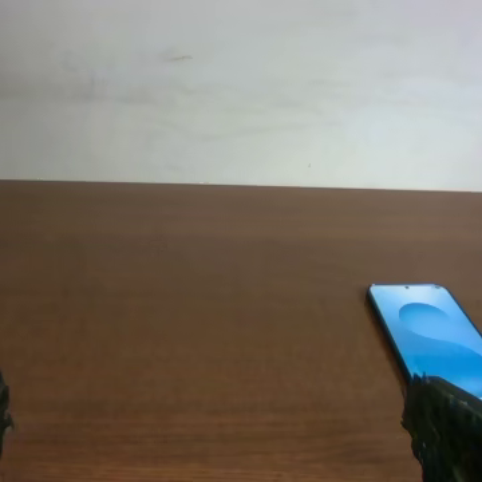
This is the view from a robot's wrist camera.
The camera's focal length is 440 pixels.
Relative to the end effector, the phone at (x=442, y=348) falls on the right.
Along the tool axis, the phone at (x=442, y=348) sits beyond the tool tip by 0.196 metres.
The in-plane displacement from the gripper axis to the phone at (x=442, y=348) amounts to 0.178 metres right and 0.151 metres down.
